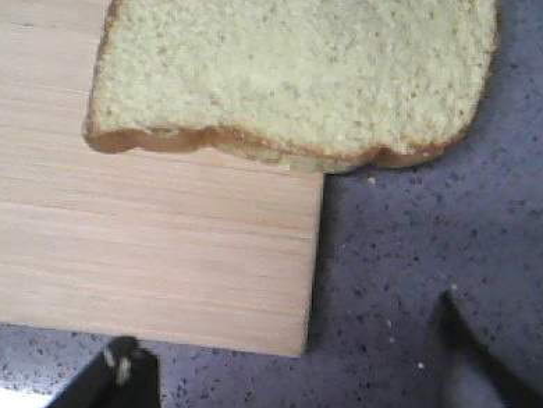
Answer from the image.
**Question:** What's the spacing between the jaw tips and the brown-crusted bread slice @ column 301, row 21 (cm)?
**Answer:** 16.0cm

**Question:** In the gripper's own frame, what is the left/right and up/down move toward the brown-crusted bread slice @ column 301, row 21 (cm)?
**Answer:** right 0.6cm / up 4.2cm

